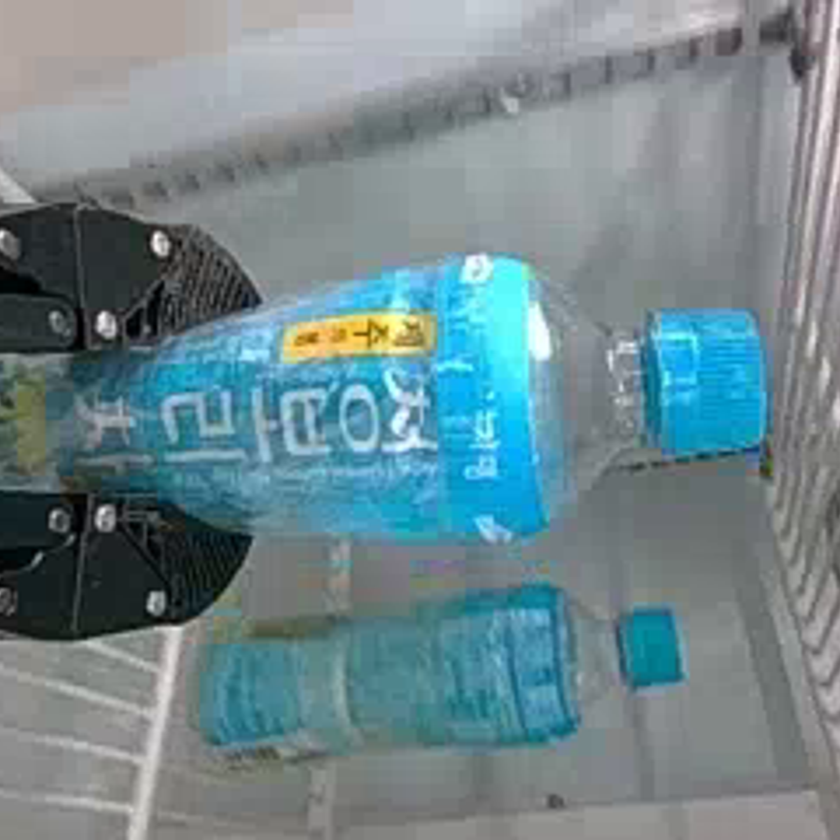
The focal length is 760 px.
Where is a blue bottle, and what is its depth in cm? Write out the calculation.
Position in the image: (477, 673)
Opposite edges: (202, 685), (680, 655)
Size in pixels = sqrt((680 - 202)^2 + (685 - 655)^2) = 479 px
Physical size ≈ 19.7 cm
Distance from the camera = focal length * physical size / size in pixels = 760 * 19.7 / 479 = 31.3 cm
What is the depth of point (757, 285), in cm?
34.8
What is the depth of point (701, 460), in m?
0.493
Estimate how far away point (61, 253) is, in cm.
13.5
